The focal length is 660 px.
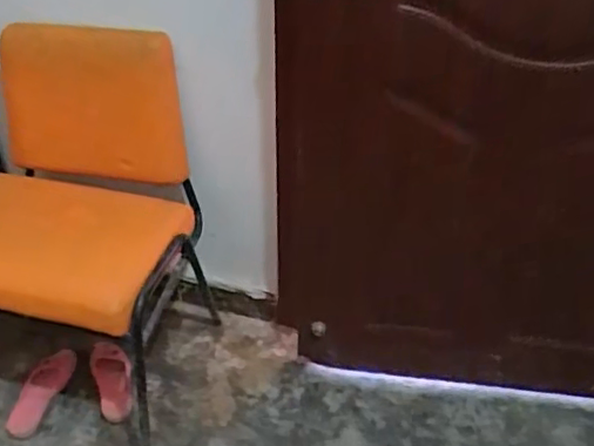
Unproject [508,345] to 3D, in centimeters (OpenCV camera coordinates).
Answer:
(45.3, 26.2, 144.9)

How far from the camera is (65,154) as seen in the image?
1505mm

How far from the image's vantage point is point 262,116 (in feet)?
4.69

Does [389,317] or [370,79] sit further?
[389,317]

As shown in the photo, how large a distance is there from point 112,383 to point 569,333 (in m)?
0.99

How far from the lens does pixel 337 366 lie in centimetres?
153.1

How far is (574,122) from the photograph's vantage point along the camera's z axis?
1.12 metres

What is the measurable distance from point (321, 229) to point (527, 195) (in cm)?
43.5

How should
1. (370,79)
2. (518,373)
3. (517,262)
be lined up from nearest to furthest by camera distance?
(370,79)
(517,262)
(518,373)

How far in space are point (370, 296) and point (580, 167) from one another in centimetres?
51.4

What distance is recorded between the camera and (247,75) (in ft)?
4.47

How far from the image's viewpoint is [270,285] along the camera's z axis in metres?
1.62

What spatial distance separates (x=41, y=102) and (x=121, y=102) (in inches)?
8.66

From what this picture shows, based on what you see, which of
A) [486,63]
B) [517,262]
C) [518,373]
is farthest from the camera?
[518,373]

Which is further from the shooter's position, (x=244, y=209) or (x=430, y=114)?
(x=244, y=209)

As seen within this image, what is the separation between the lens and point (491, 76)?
42.50 inches

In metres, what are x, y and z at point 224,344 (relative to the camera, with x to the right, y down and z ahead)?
(-0.176, 0.294, 1.606)

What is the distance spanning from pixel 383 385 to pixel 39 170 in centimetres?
92.0

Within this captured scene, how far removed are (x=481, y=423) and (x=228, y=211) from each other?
28.76 inches

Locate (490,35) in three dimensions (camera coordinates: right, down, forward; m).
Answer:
(0.295, -0.287, 1.009)

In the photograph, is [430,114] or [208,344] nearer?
[430,114]

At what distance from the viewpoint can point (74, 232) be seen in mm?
1252

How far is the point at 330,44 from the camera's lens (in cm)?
112.5
